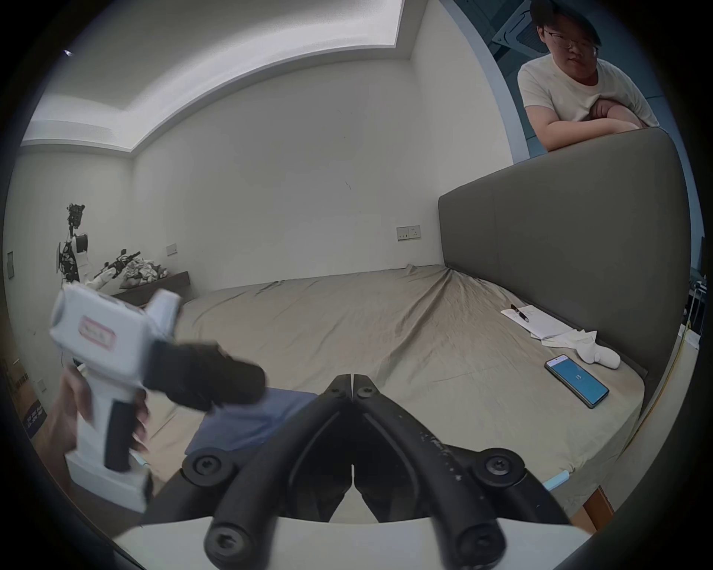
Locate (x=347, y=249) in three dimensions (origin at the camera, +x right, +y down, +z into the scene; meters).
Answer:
(-0.068, -0.263, 1.521)

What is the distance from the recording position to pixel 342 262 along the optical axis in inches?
60.85

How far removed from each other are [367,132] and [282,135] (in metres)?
0.660

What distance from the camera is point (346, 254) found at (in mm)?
1529

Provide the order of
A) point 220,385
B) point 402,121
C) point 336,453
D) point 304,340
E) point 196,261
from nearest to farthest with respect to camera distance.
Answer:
point 336,453
point 220,385
point 304,340
point 402,121
point 196,261

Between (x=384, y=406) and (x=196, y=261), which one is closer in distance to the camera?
(x=384, y=406)

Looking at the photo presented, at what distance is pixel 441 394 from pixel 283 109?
6.551 feet

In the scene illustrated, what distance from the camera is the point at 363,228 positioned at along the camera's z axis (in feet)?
4.861

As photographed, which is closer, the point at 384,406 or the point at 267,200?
the point at 384,406

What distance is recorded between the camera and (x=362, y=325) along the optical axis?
0.672 meters

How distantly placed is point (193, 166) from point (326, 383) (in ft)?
7.034

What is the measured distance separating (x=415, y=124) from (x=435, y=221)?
791 millimetres

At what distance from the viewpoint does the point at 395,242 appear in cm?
150.1

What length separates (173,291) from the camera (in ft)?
4.600

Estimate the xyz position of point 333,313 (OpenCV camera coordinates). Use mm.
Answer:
(-89, 108, 811)

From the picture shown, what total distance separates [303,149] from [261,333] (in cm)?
134.9

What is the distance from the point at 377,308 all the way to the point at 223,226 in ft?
4.860

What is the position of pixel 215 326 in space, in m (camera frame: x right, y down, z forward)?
(-0.635, 0.181, 0.799)

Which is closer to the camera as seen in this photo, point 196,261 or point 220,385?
point 220,385

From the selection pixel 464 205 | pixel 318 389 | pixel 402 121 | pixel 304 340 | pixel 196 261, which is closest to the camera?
pixel 318 389

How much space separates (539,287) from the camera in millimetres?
520

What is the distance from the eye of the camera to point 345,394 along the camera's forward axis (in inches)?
3.38

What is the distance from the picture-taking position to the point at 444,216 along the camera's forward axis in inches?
50.97
